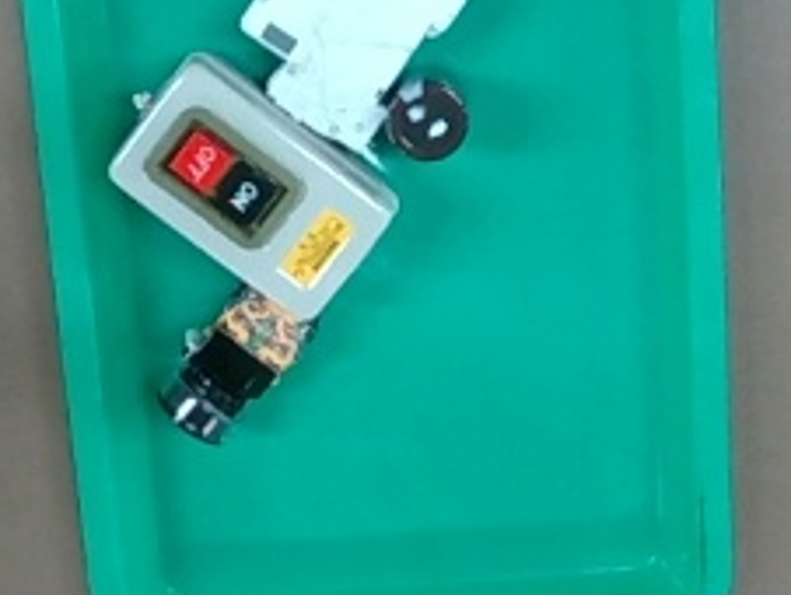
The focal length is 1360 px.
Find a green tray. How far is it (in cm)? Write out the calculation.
Pixel: (488, 470)
Edge pixels: (57, 288), (724, 241)
Size in the image = √((724 − 57)² + (288 − 241)²) = 669 px
True size ≈ 26.1 cm
Depth = focal length × true size ÷ size in the image = 1360 × 26.1 ÷ 669 = 53.1 cm
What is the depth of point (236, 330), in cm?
53.7
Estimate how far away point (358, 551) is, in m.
0.581
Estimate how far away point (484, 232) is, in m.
0.557
